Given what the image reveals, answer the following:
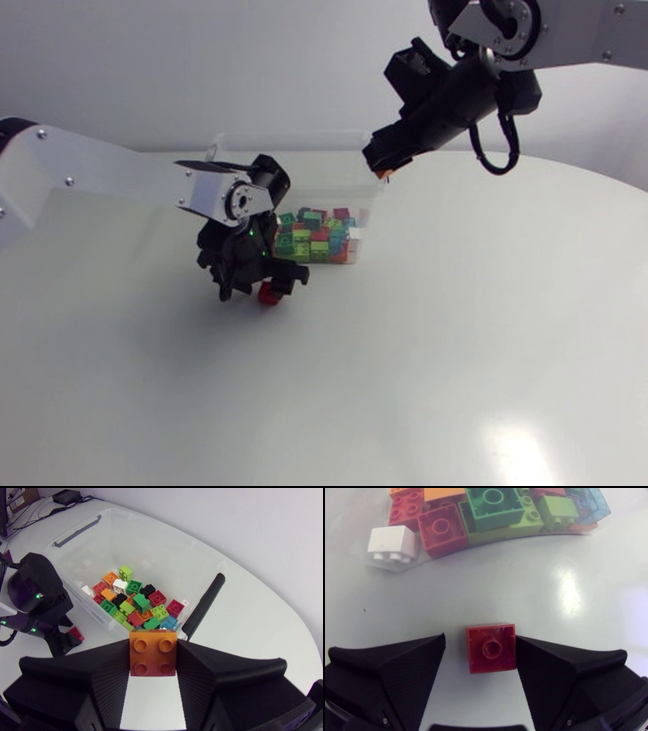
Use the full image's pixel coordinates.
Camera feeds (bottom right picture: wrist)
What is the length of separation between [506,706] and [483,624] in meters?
0.080

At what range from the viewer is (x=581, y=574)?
0.128 metres

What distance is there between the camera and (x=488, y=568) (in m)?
0.122

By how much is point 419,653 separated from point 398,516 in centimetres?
10.7

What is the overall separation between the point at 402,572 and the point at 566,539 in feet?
0.526

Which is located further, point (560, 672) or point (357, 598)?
point (357, 598)

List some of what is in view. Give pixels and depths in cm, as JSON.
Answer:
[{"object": "small red square duplo brick", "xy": [492, 648], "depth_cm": 10.1}]

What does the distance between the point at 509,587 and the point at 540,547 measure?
49 mm

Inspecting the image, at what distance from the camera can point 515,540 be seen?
0.124 meters

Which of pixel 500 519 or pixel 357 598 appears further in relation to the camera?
pixel 357 598

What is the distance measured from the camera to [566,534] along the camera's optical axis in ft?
0.419

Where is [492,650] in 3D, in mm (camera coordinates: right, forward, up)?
(4, 101, -28)

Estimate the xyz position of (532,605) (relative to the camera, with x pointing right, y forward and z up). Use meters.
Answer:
(0.039, 0.123, 0.003)

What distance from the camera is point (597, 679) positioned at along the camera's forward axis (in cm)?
4.1

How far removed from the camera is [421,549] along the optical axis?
112 mm

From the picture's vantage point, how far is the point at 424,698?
0.074m

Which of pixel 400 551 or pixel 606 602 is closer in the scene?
pixel 400 551

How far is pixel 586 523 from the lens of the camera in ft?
0.320
